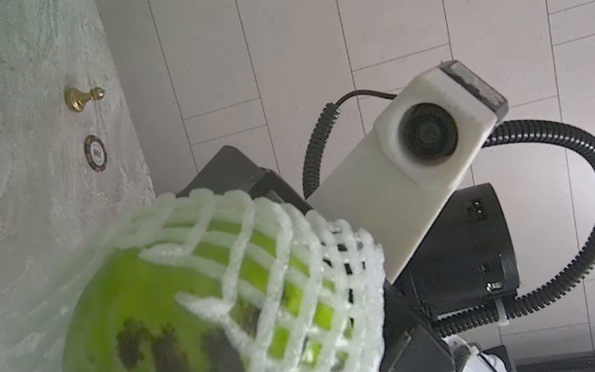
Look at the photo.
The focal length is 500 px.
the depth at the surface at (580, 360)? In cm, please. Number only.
72.8
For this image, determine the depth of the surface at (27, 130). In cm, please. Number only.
44.4
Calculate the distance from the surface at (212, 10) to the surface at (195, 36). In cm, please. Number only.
4.1
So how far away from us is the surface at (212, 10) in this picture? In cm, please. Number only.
66.1
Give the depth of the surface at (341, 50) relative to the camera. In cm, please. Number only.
65.7
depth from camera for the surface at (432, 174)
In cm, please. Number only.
20.4
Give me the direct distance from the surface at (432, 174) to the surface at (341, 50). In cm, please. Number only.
48.1
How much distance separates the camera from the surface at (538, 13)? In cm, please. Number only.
61.5
